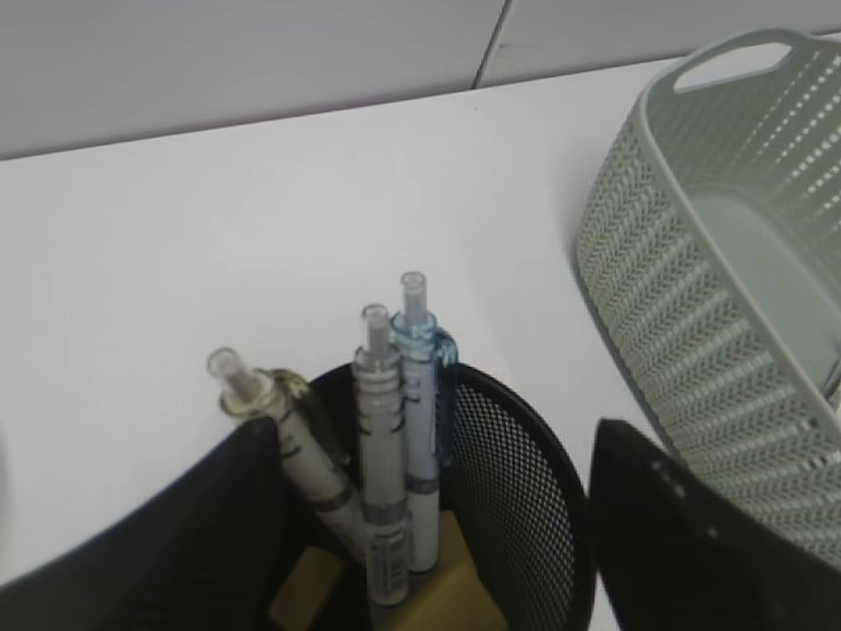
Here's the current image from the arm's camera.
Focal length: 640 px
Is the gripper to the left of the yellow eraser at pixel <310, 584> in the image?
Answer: Nope
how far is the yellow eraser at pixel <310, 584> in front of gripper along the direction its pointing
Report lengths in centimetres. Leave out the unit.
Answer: 4.5
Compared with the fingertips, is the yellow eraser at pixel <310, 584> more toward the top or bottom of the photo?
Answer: Bottom
